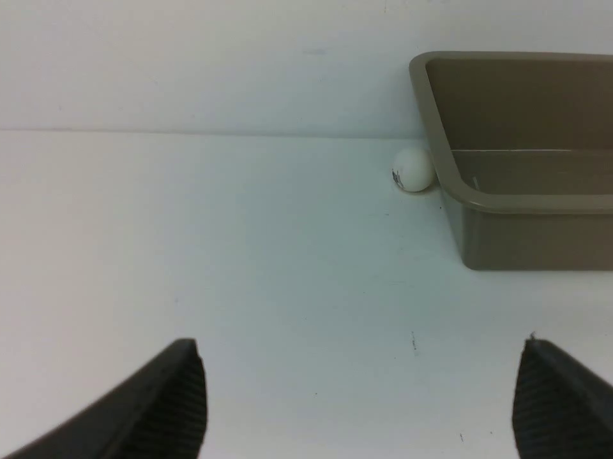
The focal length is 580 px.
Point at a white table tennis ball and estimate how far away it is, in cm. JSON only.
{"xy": [412, 171], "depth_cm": 50.5}
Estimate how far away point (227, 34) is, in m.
0.51
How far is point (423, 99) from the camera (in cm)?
47.5
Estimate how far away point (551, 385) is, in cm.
10.2
